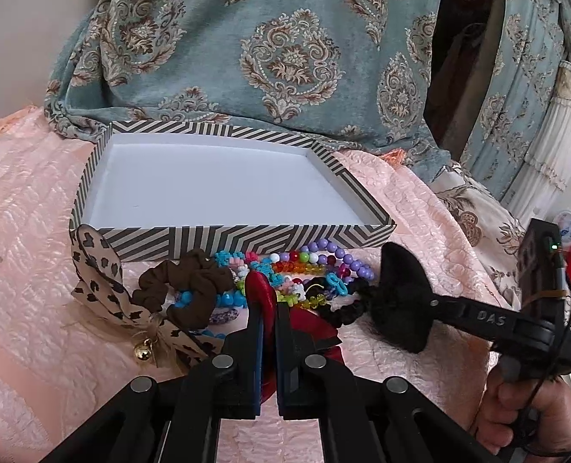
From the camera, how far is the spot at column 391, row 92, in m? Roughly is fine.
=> 0.55
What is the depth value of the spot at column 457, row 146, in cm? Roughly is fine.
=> 89
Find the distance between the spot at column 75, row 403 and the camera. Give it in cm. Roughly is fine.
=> 9
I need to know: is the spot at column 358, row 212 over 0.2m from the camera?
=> yes
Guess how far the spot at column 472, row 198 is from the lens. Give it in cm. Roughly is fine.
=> 52
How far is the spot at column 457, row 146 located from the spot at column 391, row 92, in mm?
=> 578
